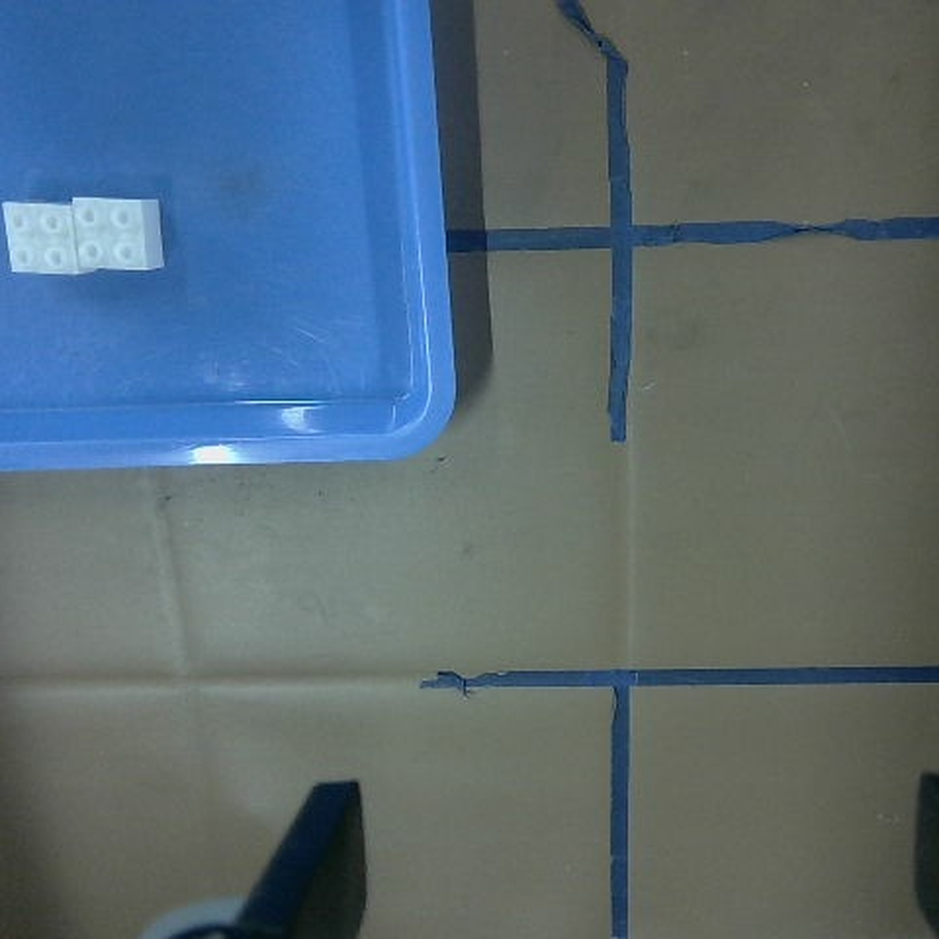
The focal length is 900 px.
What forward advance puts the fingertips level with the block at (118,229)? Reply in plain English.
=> Measured along the approach axis, the fingertips are short of the block at (118,229) by 11 in.
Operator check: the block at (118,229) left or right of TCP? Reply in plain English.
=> To line up with the block at (118,229), the gripper must shift left.
